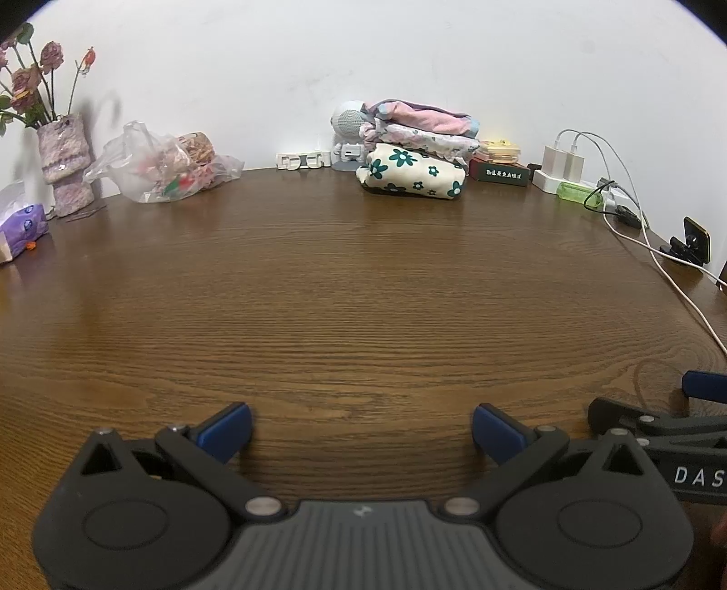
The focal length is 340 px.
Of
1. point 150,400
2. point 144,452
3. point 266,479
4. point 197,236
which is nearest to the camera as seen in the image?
point 144,452

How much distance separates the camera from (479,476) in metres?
0.132

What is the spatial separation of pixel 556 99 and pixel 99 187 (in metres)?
1.062

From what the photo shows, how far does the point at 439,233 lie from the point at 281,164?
1.323ft

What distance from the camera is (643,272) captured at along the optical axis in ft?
0.978

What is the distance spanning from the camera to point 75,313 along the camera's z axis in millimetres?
226

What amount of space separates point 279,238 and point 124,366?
19.5 cm

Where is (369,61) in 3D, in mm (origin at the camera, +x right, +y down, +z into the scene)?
(8, -500, 487)

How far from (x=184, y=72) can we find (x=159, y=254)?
49.7 cm

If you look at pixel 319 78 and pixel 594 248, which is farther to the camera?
pixel 319 78

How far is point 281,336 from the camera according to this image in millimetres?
205

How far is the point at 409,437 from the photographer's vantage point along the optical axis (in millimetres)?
151

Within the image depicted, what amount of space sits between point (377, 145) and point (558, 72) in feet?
1.604

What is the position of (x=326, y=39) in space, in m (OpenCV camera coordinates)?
(-0.070, -0.539, 0.455)

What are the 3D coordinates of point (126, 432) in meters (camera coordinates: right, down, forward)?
(-0.127, 0.056, 0.142)

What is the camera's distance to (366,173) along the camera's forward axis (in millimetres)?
454

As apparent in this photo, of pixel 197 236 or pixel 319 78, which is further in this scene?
pixel 319 78

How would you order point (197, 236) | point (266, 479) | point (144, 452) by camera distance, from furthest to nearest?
point (197, 236) → point (266, 479) → point (144, 452)

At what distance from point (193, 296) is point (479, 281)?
22.7 centimetres

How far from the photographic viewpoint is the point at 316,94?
0.528 m

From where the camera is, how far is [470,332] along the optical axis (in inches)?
8.24

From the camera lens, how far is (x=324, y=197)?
427mm

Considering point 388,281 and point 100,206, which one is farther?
point 100,206
